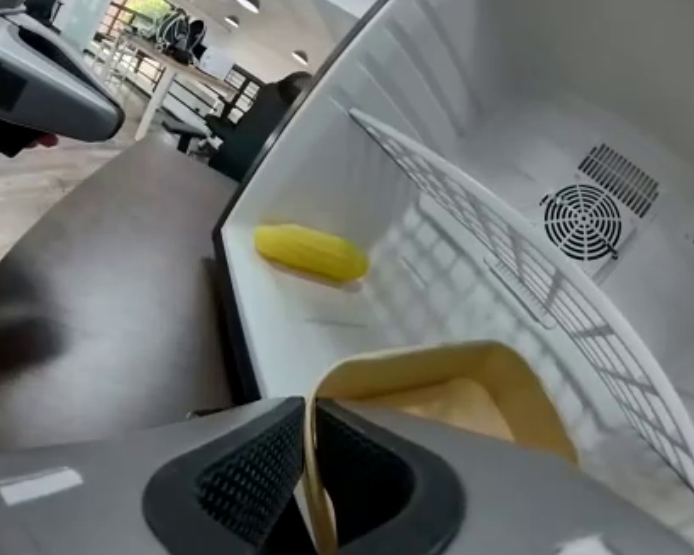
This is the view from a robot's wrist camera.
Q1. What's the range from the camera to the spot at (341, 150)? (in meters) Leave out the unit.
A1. 0.25

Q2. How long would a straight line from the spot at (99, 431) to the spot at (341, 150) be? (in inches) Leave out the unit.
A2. 12

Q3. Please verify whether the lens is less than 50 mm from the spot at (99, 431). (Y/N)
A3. N

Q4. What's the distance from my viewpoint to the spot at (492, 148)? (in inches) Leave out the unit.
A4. 11

